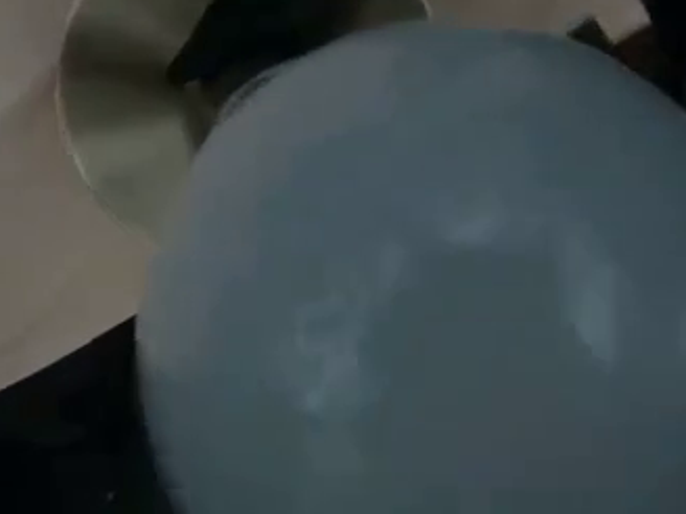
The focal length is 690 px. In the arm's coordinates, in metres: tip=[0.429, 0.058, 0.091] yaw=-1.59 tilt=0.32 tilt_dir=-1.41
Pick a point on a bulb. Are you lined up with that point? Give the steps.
Bulb: at (463, 289)
Spot straight below the gripper: (425, 282)
Error right in the picture ≈ -0.014 m, ignoring height (the point only appears right of the landing spot because of the viewpoint)
Error up in the picture ≈ 0.021 m
Picture right, in the arm's axes = (cos(yaw), sin(yaw)) = (cos(-1.59), sin(-1.59)) = (-0.019, -1.000)
Picture up, in the arm's axes = (-sin(yaw), cos(yaw)) = (1.000, -0.019)
Move = error right × picture right + error up × picture up = -0.014 × (-0.019, -1.000) + 0.021 × (1.000, -0.019) = (0.021, 0.014) m
Goal = tip + move = (0.429, 0.058) + (0.021, 0.014) = (0.450, 0.072) m
Distance to move = √(0.021² + 0.014²) = 0.025 m
Lined up (within 0.02 m)? 0.025 ≥ 0.02, so no
